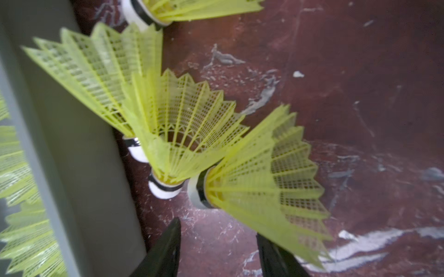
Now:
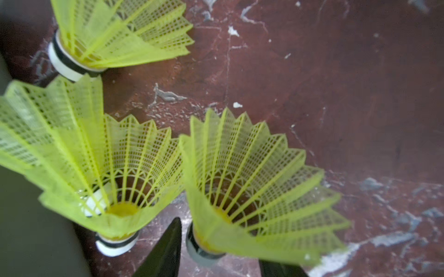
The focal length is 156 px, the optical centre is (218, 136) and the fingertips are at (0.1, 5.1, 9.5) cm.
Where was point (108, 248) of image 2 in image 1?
[158, 189]
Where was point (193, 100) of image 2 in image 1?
[251, 65]
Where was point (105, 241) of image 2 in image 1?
[157, 182]
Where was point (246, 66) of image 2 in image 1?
[316, 33]
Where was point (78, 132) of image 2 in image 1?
[142, 82]
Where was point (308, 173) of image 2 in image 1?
[362, 154]
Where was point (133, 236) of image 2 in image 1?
[178, 186]
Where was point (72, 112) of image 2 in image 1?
[139, 61]
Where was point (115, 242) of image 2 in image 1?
[165, 185]
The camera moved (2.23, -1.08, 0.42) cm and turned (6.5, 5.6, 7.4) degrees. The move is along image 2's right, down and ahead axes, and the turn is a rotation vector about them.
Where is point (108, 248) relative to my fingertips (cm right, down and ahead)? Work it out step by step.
Match in image 1: (158, 189)
Lens distortion: small
Corrected for the turn = (158, 189) rotated by (-6.5, -5.6, -7.4) degrees = (146, 222)
Disparity in x = 146 - 108 = 38 px
Pixels from centre = 146 - 218 = -72 px
Depth = (focal length * move right - pixels from centre * move ahead) / disparity = (156 * 2.23 - (-72) * 0.42) / 38 = (347.88 - (-30.24)) / 38 = 378.12 / 38 = 10.0 cm
Right of the camera ≈ -7.0 cm
Down from the camera ≈ 6.7 cm
From the fingertips = (right, down, depth) - fingertips = (-7.0, 6.7, 10.0) - (0.1, 5.1, 9.5) = (-7.1, 1.6, 0.5) cm
Would closing now pinch that exact spot? no
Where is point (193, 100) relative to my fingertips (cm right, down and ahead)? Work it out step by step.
Match in image 1: (251, 65)
Lens distortion: small
Corrected for the turn = (251, 65) rotated by (-6.5, -5.6, -7.4) degrees = (227, 84)
Disparity in x = 227 - 193 = 34 px
Pixels from centre = 227 - 218 = 9 px
Depth = (focal length * move right - pixels from centre * move ahead) / disparity = (156 * 2.23 - 9 * 0.42) / 34 = (347.88 - 3.78) / 34 = 344.1 / 34 = 10.1 cm
Right of the camera = (x - centre x) * depth / focal length = (193 - 218) * 10.1 / 156 = -1.6 cm
Down from the camera = (y - centre y) * depth / focal length = (100 - 136) * 10.1 / 156 = -2.3 cm
From the fingertips = (right, down, depth) - fingertips = (-1.6, -2.3, 10.1) - (0.1, 5.1, 9.5) = (-1.7, -7.4, 0.6) cm
Would closing now pinch that exact spot? no
